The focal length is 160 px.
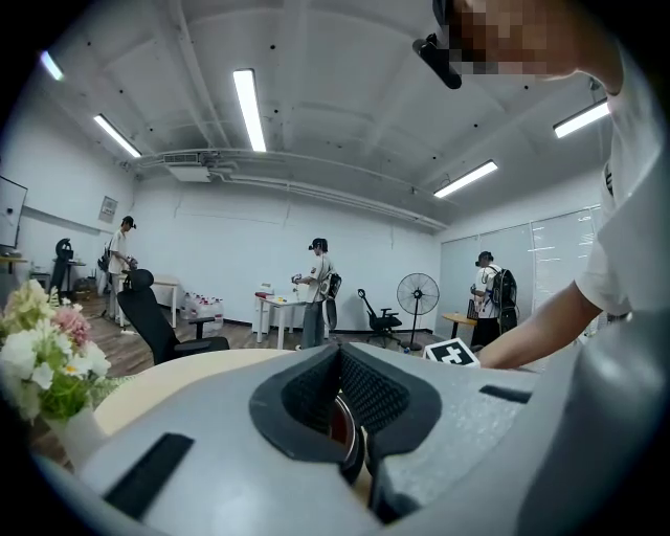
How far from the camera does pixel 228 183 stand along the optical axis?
3.017 meters

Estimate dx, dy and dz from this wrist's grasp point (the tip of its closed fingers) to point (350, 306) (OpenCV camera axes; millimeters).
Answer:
(291, 845, 3358)

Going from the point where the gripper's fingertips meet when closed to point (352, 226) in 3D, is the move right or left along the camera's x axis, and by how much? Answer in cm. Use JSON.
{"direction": "right", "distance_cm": 35.5}

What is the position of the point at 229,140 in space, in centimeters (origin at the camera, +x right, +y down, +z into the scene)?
(-222.4, -261.4, 239.3)

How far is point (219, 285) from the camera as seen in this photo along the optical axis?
111.18 inches

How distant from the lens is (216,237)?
9.454 ft

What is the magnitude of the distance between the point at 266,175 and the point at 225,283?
8.247ft

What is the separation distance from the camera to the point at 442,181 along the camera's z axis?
3253 mm

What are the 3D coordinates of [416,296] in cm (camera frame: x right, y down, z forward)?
(166.4, 64.4, 308.8)

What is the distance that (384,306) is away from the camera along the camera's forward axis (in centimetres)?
367.5

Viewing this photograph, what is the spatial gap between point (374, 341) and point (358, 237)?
233.3cm

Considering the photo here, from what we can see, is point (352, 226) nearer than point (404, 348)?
No

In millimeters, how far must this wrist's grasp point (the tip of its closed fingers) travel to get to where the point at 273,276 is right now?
3291

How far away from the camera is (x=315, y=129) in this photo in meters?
2.462

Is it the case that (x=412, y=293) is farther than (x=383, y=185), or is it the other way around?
(x=383, y=185)

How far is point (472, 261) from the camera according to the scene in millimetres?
3116

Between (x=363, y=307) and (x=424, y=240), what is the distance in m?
2.596

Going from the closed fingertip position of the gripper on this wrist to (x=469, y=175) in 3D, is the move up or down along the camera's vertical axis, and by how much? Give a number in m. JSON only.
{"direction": "up", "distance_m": 1.571}

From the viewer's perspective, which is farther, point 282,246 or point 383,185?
point 383,185

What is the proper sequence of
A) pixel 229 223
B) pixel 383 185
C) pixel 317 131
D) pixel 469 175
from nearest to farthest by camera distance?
pixel 469 175 < pixel 317 131 < pixel 229 223 < pixel 383 185

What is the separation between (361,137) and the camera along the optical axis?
261.6cm

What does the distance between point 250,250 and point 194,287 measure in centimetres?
150.2

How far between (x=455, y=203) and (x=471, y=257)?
4.468 feet

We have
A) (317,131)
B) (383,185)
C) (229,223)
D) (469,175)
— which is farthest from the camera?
(383,185)

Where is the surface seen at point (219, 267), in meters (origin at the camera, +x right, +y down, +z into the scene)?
(-2.444, 0.027, 2.854)

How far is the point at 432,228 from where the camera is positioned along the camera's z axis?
428.2 centimetres

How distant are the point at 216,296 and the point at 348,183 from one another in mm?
3925
